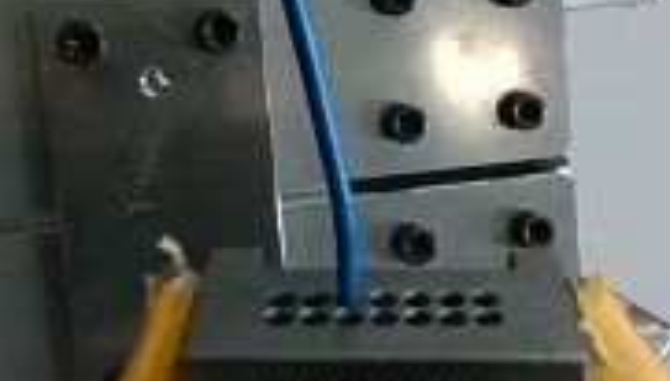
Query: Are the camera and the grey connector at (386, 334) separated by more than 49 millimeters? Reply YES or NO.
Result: YES.
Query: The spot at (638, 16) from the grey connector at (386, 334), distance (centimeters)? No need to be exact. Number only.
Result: 22
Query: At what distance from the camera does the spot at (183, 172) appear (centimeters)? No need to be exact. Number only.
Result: 25
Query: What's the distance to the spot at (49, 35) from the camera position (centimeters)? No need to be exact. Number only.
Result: 25
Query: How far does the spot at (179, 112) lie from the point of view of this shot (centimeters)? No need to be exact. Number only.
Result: 25
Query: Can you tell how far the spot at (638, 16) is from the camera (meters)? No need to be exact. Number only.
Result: 0.31
